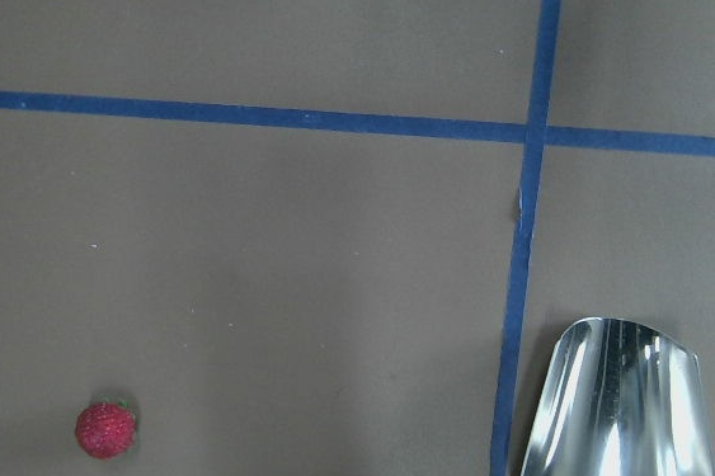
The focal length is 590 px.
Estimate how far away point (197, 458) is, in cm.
35.1
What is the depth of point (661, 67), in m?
0.309
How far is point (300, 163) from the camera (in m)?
0.329
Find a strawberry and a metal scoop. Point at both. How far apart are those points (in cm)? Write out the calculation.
Strawberry: pixel (106, 429), depth ≈ 32.9 cm
Metal scoop: pixel (615, 466), depth ≈ 31.7 cm
Gap in the image plane ≈ 28.1 cm
Depth gap = 32.9 − 31.7 = 1.2 cm
Total distance = √(gap in the image plane² + depth gap²) = √(28.1² + 1.2²) = 28.1 cm
